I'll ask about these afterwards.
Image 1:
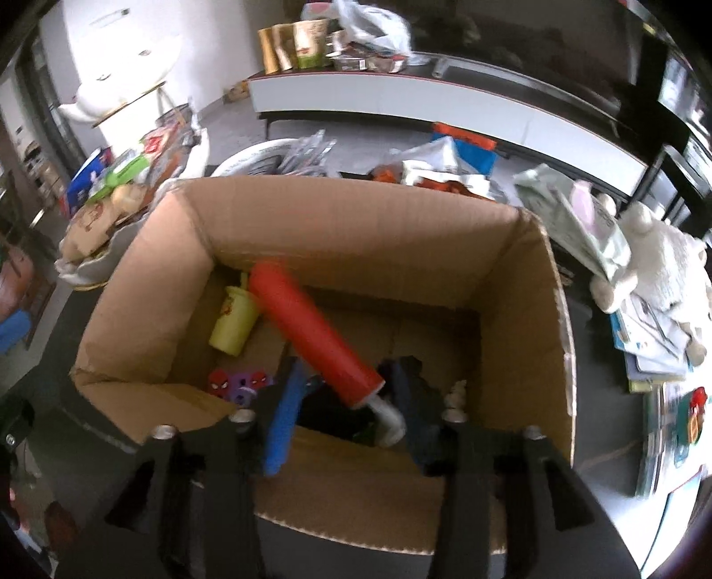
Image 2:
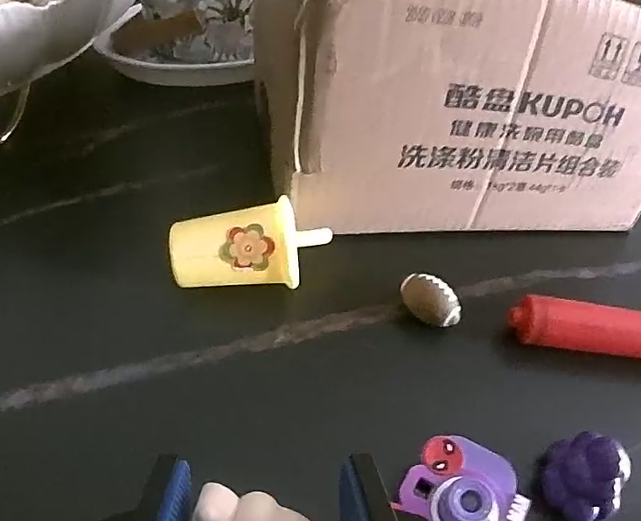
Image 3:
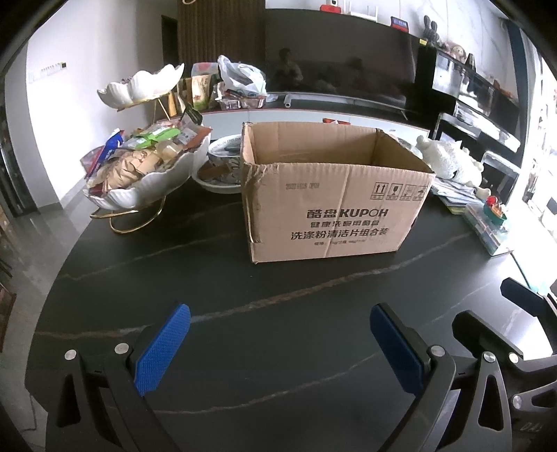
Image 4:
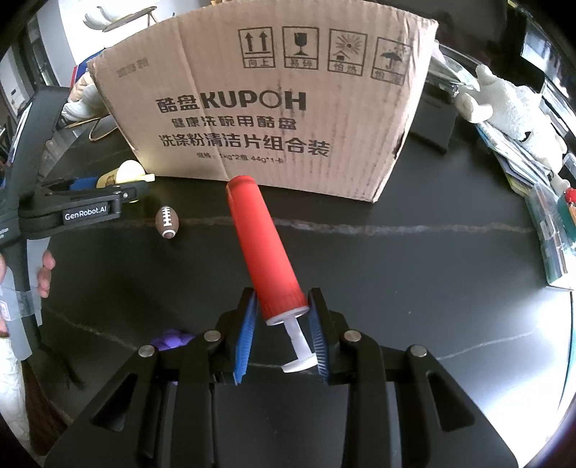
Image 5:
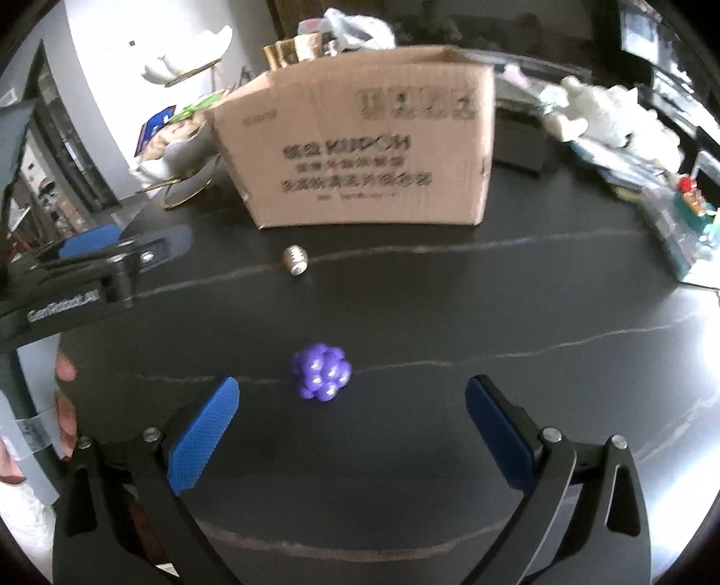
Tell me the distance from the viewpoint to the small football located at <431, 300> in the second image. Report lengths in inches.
Approx. 9.6 inches.

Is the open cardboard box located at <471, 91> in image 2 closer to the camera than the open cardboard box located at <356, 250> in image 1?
Nope.

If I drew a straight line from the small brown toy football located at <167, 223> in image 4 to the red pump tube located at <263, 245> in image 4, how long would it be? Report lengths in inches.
Approx. 3.6 inches.

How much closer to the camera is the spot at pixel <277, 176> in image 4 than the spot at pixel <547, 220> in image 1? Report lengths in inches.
1.4 inches.

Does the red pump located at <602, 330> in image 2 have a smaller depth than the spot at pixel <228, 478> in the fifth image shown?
Nope.

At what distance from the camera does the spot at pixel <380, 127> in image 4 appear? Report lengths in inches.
Approx. 4.2 inches.

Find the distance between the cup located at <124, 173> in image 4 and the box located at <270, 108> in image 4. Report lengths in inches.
Approx. 6.3 inches.

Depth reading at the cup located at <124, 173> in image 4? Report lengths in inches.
Approx. 6.7 inches.

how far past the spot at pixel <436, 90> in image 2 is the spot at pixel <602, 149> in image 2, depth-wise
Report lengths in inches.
Approx. 1.4 inches.

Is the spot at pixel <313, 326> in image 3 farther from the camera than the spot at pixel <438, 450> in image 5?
Yep.

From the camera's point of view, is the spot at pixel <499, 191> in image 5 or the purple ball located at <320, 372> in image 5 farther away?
The spot at pixel <499, 191> in image 5.

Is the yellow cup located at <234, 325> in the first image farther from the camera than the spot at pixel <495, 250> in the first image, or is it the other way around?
The yellow cup located at <234, 325> in the first image.

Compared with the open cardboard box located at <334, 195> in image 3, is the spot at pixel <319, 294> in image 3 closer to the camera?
Nope.

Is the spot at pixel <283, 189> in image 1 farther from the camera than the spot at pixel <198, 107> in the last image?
Nope.

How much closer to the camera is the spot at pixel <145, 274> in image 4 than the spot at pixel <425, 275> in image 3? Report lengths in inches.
4.9 inches.

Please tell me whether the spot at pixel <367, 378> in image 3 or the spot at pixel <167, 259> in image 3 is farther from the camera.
The spot at pixel <167, 259> in image 3.

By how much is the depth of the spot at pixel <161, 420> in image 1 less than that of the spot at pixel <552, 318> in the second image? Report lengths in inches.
5.6 inches.

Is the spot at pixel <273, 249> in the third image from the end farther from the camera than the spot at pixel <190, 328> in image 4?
Yep.

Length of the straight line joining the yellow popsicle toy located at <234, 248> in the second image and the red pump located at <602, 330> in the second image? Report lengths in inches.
Approx. 7.1 inches.

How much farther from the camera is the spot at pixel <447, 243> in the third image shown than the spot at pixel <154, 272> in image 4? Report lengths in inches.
6.8 inches.

